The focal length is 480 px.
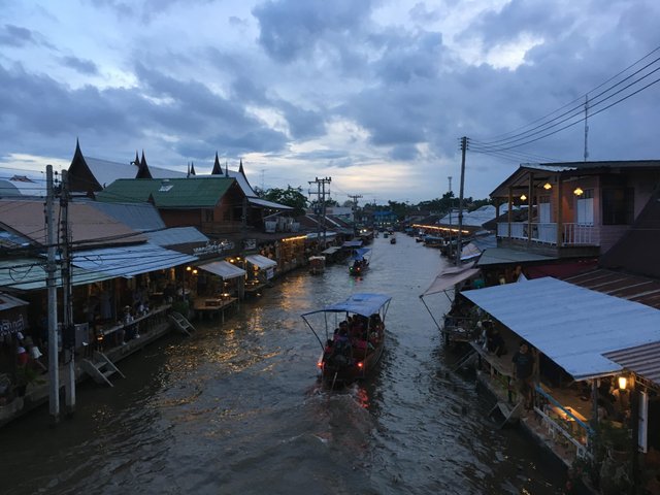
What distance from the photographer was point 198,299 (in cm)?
2845

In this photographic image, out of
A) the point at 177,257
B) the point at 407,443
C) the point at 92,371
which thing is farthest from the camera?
the point at 177,257

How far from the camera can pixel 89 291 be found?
64.7 feet

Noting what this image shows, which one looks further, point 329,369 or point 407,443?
point 329,369

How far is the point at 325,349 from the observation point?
658 inches

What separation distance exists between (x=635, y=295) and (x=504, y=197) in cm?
1691

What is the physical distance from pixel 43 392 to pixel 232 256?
19657 mm

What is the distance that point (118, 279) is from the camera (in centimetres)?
2142

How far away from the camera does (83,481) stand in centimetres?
1052

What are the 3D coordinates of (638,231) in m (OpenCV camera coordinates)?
(9.39, -0.49, 14.69)

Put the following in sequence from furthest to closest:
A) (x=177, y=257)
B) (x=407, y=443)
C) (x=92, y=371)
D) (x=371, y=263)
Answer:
1. (x=371, y=263)
2. (x=177, y=257)
3. (x=92, y=371)
4. (x=407, y=443)

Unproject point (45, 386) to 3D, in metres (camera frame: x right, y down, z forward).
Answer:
(-7.93, 3.87, 13.49)

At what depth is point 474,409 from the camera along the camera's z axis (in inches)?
564

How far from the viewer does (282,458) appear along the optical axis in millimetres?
11461

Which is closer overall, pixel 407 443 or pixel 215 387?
pixel 407 443

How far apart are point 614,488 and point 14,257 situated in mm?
16976

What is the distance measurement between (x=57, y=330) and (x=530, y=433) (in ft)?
39.1

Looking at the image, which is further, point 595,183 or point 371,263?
point 371,263

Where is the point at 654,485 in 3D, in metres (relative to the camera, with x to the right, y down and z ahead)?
(4.81, 3.53, 7.17)

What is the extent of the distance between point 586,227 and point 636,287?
561cm

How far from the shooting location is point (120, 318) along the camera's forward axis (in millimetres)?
20578

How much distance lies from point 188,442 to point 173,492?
7.13ft

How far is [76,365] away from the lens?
15617 millimetres
